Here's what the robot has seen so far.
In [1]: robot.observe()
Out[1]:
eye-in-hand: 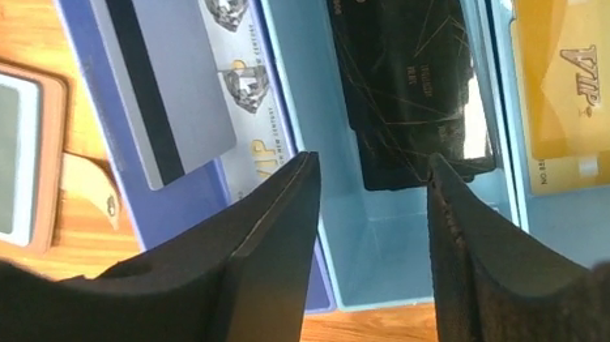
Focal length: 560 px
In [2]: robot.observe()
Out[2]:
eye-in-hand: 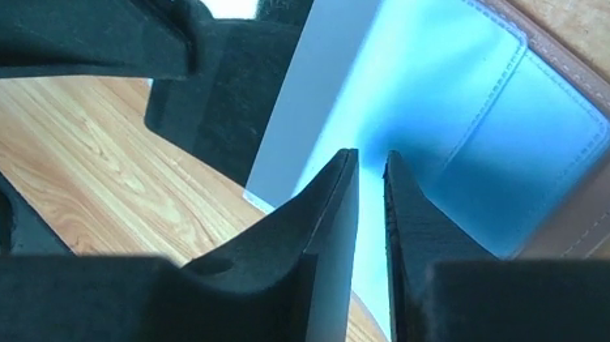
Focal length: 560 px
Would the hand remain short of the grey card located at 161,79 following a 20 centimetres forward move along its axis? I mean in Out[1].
nope
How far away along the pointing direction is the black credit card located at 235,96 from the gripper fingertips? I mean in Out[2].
2.4 centimetres
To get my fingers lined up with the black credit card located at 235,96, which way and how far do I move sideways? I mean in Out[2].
3.9 centimetres left
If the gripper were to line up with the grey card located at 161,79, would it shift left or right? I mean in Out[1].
left
